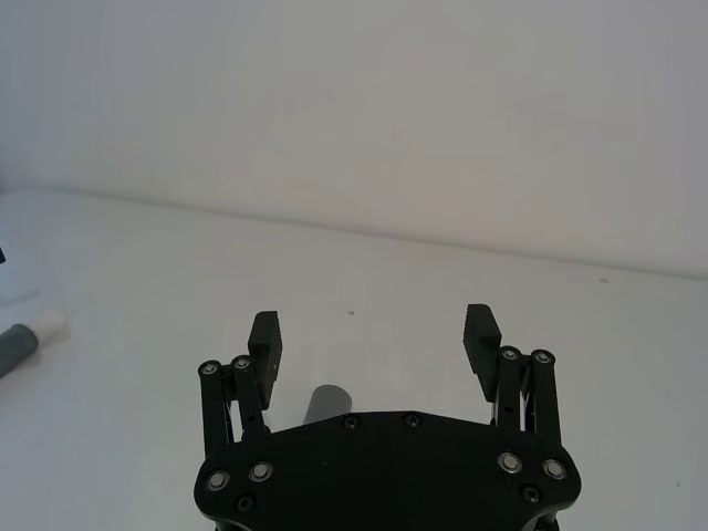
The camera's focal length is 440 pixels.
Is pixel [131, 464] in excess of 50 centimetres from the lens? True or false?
false
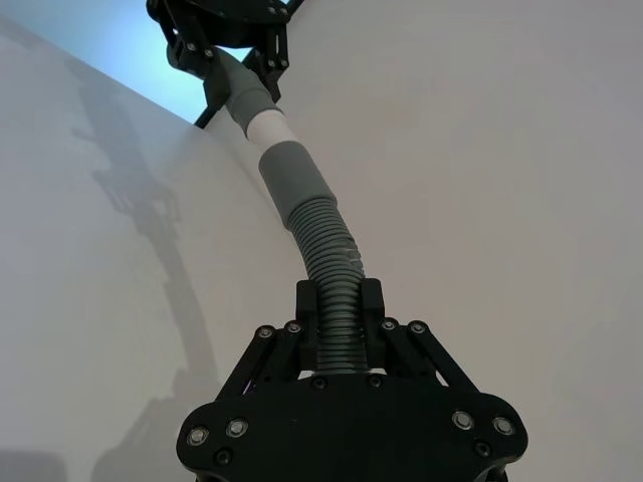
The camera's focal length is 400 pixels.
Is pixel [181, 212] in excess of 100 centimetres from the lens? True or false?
false
